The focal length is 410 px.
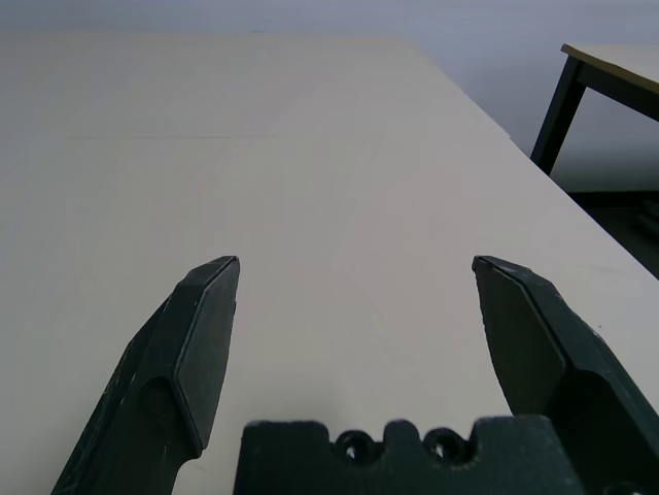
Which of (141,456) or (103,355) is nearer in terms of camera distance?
(141,456)

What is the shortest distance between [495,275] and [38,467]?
0.677 ft

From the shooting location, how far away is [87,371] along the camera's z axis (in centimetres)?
21.8

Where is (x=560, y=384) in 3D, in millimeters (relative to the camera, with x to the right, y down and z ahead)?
(47, 27, 78)

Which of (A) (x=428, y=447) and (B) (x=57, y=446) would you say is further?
(B) (x=57, y=446)

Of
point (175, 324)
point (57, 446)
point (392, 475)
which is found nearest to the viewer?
point (392, 475)

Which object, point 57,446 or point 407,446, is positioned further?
point 57,446

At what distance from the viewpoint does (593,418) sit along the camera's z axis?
0.246 feet

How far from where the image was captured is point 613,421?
7.0 centimetres

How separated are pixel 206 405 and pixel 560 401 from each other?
0.074 m

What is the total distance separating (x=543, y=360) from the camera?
0.085m

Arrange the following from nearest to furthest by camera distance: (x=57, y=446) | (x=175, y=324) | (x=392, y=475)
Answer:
1. (x=392, y=475)
2. (x=175, y=324)
3. (x=57, y=446)

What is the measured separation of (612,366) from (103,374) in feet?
0.750

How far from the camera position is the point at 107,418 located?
0.212 ft

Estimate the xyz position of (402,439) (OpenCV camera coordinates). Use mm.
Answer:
(12, 29, 60)

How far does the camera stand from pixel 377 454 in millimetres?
60

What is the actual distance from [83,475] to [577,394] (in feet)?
0.283

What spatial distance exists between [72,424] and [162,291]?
0.306ft

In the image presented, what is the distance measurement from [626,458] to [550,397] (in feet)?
0.052

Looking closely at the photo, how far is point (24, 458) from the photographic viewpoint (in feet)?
0.596

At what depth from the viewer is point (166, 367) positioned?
7.4 cm

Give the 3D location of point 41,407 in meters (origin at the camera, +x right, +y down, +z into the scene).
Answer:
(-0.140, 0.080, 0.201)

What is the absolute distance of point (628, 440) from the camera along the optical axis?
0.219ft
